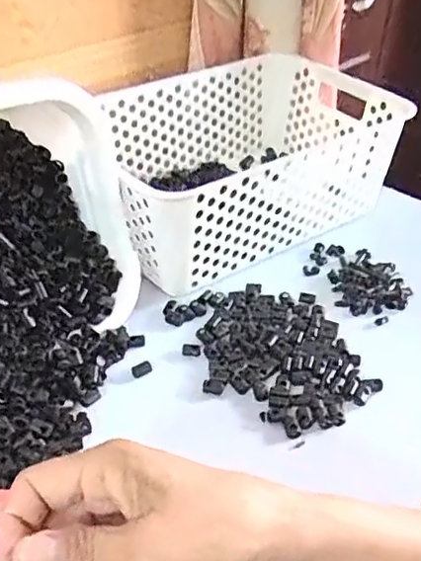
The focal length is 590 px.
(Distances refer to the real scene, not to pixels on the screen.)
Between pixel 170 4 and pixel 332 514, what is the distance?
21.60 inches

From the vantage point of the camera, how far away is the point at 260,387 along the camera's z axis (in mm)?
443

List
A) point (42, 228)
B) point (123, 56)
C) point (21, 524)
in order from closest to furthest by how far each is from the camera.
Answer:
point (21, 524) < point (42, 228) < point (123, 56)

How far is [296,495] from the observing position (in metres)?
0.275

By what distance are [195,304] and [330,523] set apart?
27.7 centimetres

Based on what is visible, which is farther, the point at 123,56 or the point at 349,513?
the point at 123,56

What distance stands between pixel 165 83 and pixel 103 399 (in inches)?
13.41

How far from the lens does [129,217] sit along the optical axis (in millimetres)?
504

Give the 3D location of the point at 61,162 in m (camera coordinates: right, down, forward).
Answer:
(-0.115, -0.090, 0.474)

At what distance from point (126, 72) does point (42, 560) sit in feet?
1.754

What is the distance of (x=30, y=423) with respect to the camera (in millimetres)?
392

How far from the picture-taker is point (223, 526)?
9.71 inches

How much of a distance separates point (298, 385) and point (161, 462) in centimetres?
20.1

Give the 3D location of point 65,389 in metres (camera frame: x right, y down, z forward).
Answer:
(-0.104, 0.079, 0.424)

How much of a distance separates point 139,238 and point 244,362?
0.141 metres

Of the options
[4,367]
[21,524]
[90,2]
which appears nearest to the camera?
[21,524]

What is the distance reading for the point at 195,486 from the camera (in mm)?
258

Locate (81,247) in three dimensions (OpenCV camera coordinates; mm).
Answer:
(-101, -25, 472)

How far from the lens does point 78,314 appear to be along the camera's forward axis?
18.03 inches

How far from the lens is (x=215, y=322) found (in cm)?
49.9

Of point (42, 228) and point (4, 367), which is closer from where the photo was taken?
point (4, 367)

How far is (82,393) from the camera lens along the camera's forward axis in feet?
1.402

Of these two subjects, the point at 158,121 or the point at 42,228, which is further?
the point at 158,121
